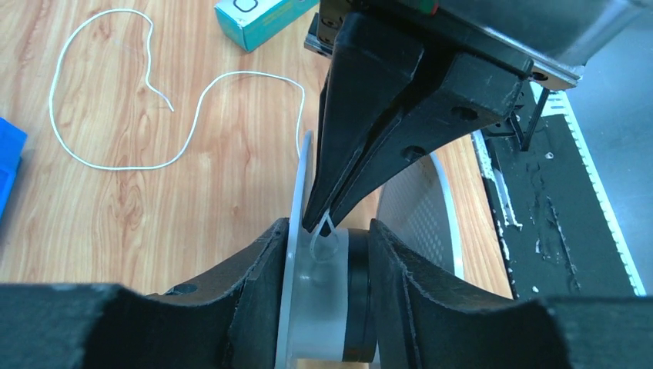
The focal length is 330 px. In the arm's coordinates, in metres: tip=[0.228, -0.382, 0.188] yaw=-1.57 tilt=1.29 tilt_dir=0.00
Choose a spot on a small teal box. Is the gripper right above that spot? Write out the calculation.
Small teal box: at (258, 19)
Where the gripper would land: (329, 279)
Gap right in the image ≈ -0.083 m
Gap up in the image ≈ 0.278 m
Image right, in the arm's axes = (cos(yaw), sin(yaw)) = (cos(-1.57), sin(-1.57)) = (0.001, -1.000)
Image up, in the arm's axes = (-sin(yaw), cos(yaw)) = (1.000, 0.001)
Move = gap right × image right + gap up × image up = -0.083 × (0.001, -1.000) + 0.278 × (1.000, 0.001) = (0.278, 0.083) m
New position = tip + move = (0.228, -0.382) + (0.278, 0.083) = (0.506, -0.299) m
Length of the move = √(0.278² + 0.083²) = 0.290 m
Lined up (within 0.02 m)? 0.290 ≥ 0.02, so no
